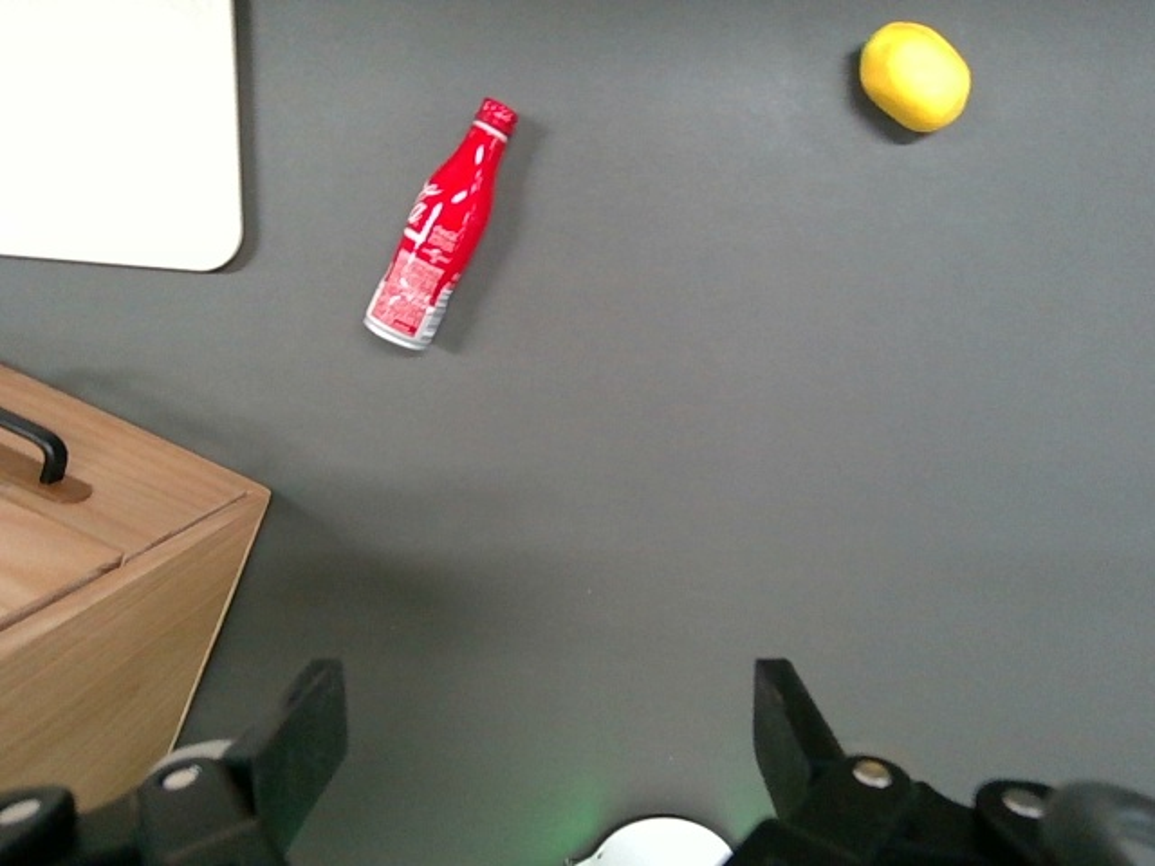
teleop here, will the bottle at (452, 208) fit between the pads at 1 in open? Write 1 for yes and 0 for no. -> 0
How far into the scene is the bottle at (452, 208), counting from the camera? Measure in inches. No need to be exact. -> The bottle at (452, 208) appears at a camera distance of 20 in.
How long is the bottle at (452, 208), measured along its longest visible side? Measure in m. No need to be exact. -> The longest visible dimension of the bottle at (452, 208) is 0.19 m.
